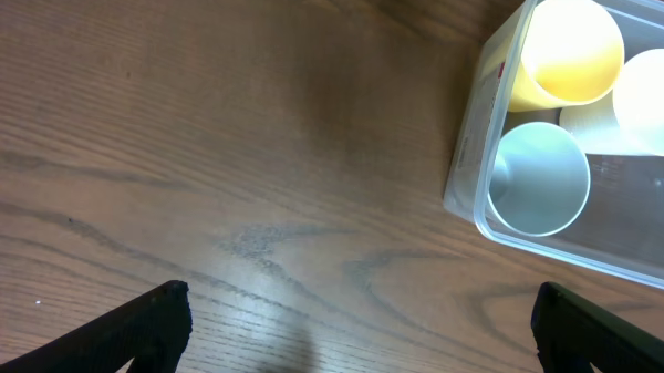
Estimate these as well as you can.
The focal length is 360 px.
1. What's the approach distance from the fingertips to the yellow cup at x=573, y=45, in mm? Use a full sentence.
For the fingertips to be even with the yellow cup at x=573, y=45, the arm must advance 210 mm.
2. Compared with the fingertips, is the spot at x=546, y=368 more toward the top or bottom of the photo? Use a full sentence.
The spot at x=546, y=368 is closer to the bottom edge than the fingertips.
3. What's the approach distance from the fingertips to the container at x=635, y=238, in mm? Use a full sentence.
For the fingertips to be even with the container at x=635, y=238, the arm must advance 210 mm.
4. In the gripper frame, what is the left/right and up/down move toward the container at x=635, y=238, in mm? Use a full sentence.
To center the container at x=635, y=238 on the tool axis, the gripper moves 268 mm to the right and 134 mm down.
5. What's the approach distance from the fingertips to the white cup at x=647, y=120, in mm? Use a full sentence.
For the fingertips to be even with the white cup at x=647, y=120, the arm must advance 173 mm.
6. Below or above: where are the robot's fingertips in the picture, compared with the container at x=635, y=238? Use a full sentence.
The robot's fingertips appear below the container at x=635, y=238 in the picture.
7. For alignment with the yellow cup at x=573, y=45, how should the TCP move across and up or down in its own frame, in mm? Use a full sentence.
For a straight-on approach to the yellow cup at x=573, y=45, shift the end effector 162 mm to the right and 41 mm up.
